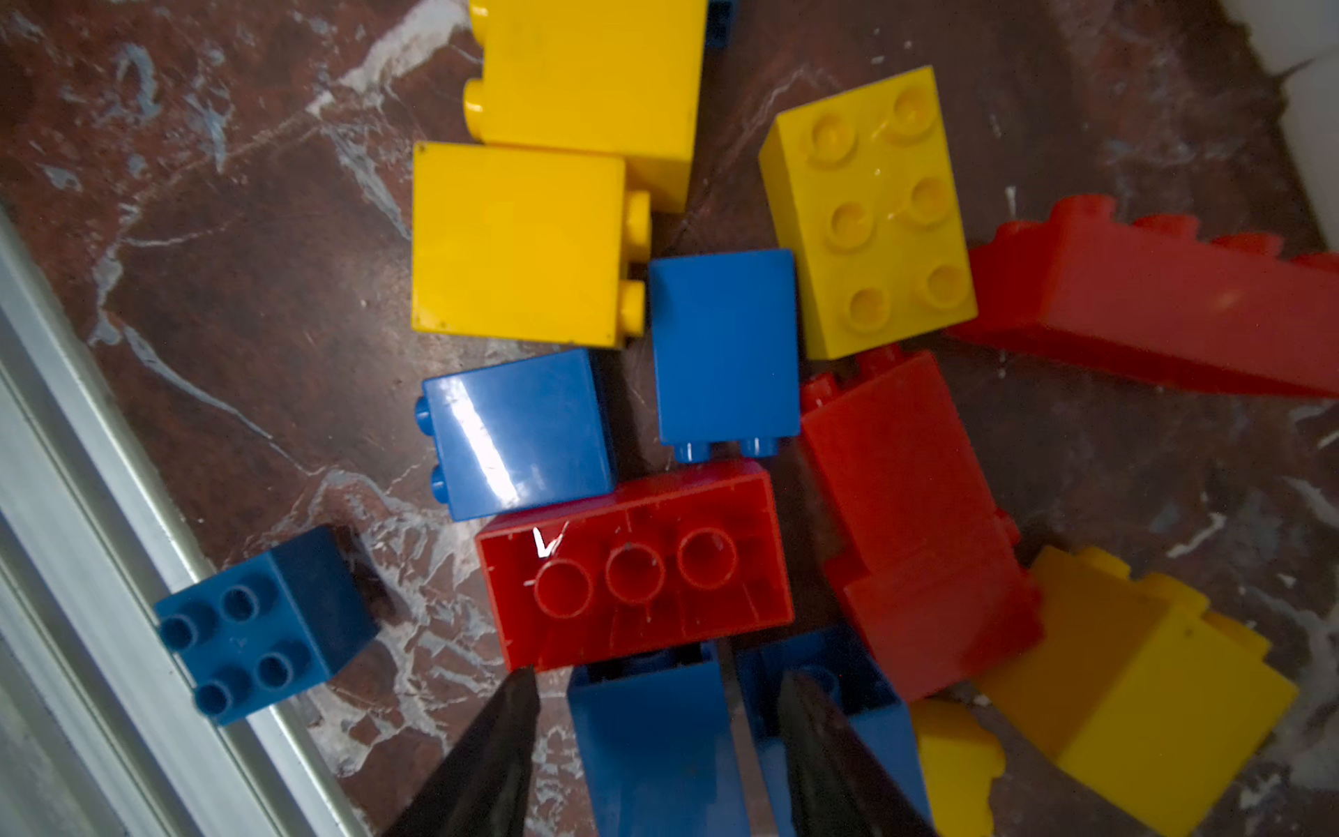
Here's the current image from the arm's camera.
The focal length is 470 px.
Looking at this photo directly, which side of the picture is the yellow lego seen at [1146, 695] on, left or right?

right

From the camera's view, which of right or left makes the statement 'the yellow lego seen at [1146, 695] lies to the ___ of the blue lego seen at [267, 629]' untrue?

left

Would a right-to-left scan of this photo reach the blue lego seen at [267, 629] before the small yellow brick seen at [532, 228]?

no

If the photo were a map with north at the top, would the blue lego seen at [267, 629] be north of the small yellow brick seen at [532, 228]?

no

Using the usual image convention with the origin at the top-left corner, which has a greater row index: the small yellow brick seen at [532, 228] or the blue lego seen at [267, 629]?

the blue lego

